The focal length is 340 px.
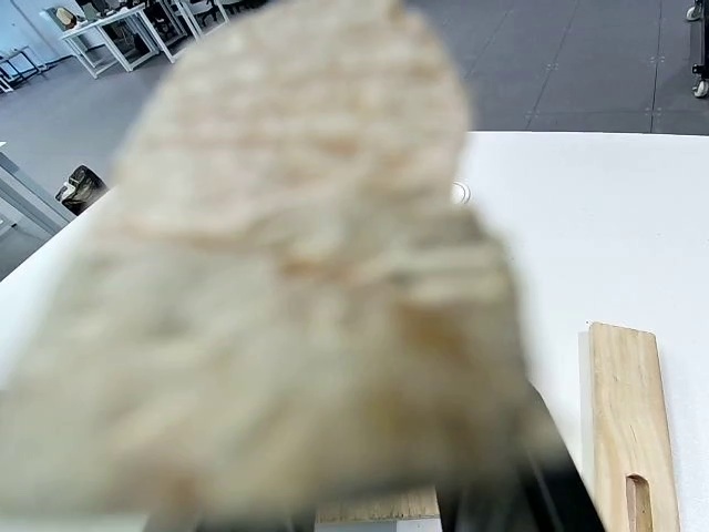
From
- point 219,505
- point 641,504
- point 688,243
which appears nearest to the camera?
point 219,505

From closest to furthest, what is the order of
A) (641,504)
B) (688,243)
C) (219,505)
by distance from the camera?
(219,505), (641,504), (688,243)

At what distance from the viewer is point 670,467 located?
0.19m

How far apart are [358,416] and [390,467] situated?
0.034 feet

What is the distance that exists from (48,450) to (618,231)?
0.37 metres

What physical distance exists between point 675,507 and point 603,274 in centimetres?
16.0

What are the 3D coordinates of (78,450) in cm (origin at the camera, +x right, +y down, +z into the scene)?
(-6.6, 3.9, 7.7)

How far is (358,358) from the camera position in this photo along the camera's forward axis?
7.2 centimetres

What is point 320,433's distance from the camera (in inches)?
2.57

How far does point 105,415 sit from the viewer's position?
0.08 metres

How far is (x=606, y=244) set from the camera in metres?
0.28

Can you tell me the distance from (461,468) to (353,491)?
0.02 metres

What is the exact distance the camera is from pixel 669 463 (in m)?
0.19

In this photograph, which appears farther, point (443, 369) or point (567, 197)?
point (567, 197)

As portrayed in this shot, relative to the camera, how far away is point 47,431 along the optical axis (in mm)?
84

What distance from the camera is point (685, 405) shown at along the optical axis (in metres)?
0.20

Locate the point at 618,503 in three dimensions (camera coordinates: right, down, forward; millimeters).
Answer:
(144, 124, 187)

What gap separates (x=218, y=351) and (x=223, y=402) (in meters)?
0.01

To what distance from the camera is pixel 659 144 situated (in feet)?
1.06

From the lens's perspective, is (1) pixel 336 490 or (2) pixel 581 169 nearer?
(1) pixel 336 490

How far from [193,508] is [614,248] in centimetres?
33.1

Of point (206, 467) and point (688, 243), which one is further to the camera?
point (688, 243)

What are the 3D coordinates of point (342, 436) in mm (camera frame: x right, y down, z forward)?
(-4, 29, 64)
